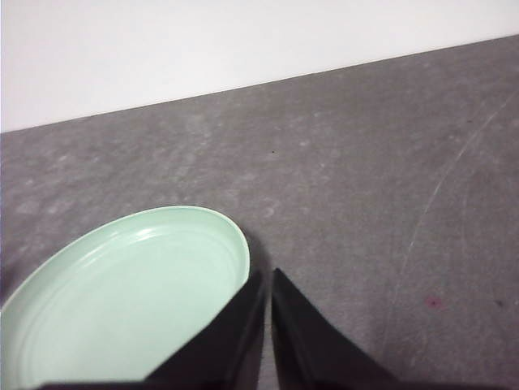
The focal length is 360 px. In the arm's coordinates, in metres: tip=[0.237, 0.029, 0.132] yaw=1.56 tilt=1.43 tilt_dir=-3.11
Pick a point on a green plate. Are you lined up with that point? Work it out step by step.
Green plate: at (125, 294)
Spot straight below the gripper: below the image
Gap right in the image ≈ -0.153 m
Gap up in the image ≈ 0.133 m
Image right, in the arm's axes = (cos(yaw), sin(yaw)) = (cos(1.56), sin(1.56)) = (0.011, 1.000)
Image up, in the arm's axes = (-sin(yaw), cos(yaw)) = (-1.000, 0.011)
Move = gap right · image right + gap up · image up = -0.153 · (0.011, 1.000) + 0.133 · (-1.000, 0.011) = (-0.135, -0.152) m
Goal = tip + move = (0.237, 0.029) + (-0.135, -0.152) = (0.102, -0.123) m
Length of the move = √((-0.135)² + (-0.152)²) = 0.203 m
Lined up (within 0.02 m)? 0.203 ≥ 0.02, so no
